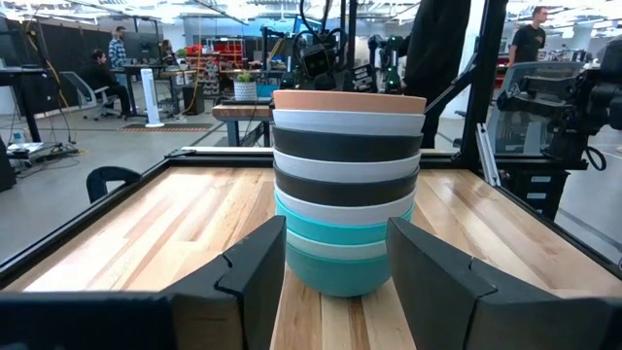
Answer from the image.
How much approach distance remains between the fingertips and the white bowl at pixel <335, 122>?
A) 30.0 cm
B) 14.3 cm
B) 14.3 cm
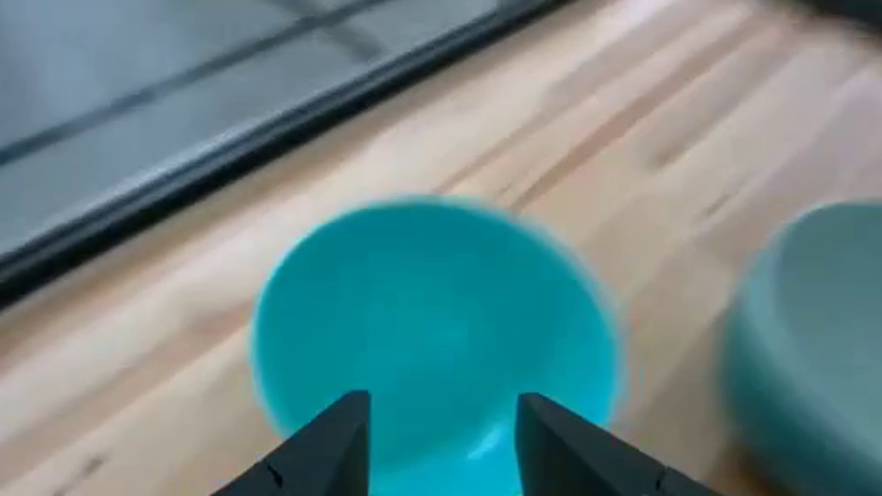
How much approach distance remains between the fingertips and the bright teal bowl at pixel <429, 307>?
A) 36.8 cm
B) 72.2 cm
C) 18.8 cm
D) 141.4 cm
C) 18.8 cm
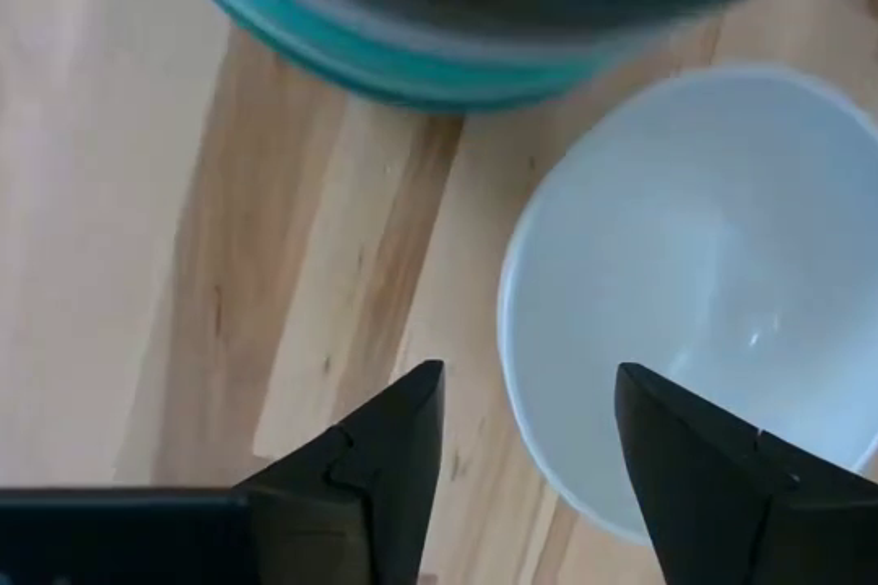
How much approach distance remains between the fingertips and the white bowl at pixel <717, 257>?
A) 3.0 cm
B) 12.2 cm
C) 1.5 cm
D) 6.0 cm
B) 12.2 cm
